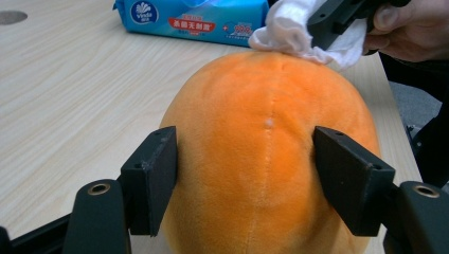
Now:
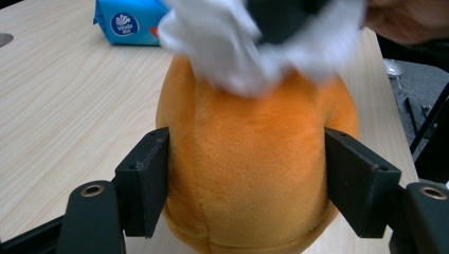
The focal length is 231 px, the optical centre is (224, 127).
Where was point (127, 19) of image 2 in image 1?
[148, 7]
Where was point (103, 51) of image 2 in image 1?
[118, 37]
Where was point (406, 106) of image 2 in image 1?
hidden
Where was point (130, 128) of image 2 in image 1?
[149, 108]
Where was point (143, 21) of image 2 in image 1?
[163, 11]
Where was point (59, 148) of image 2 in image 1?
[78, 121]
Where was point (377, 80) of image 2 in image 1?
[379, 86]
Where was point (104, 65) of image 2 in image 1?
[120, 49]
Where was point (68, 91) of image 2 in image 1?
[85, 70]
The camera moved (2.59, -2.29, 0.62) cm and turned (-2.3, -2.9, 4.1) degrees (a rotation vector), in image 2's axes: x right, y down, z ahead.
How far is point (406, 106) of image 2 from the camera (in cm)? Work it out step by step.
Same point in image 1: hidden, so can't triangulate
Estimated depth ~ 121.3 cm
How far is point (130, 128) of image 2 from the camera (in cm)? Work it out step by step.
Same point in image 1: (149, 108)
Lens distortion: small
Without the rotation = (149, 108) rotated by (2.3, 2.9, -4.1) degrees = (160, 104)
Parallax in x = 160 - 130 = 30 px
Pixels from centre = 160 - 224 = -64 px
Depth = (focal length * move right - pixels from centre * move ahead) / parallax = (231 * 2.59 - (-64) * 0.62) / 30 = (598.29 - (-39.68)) / 30 = 637.97 / 30 = 21.3 cm
